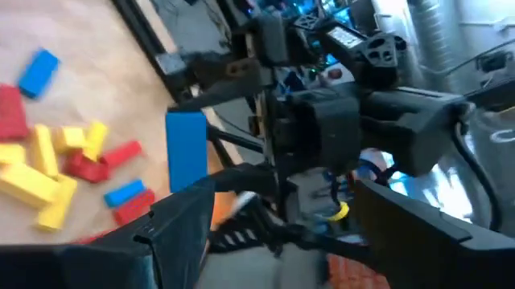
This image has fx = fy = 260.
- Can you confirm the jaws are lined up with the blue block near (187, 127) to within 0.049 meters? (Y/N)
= N
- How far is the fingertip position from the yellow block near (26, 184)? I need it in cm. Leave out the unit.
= 37.1
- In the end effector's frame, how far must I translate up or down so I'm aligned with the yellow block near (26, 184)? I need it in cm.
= down: 9.9
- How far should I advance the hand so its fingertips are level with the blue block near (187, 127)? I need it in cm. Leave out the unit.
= 8.9
